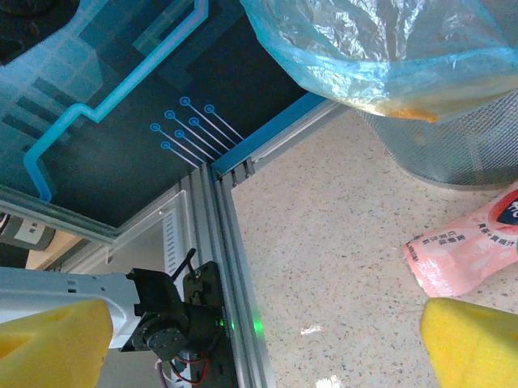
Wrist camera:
**How far across, left or right, is the crushed pink-labelled bottle at x=465, y=246 from the jaws in cm? Format: JSON Count left as positive.**
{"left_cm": -16.8}

**Left of the end effector or right of it, where's the aluminium rail at x=235, y=267? Format: JSON**
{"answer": "left"}

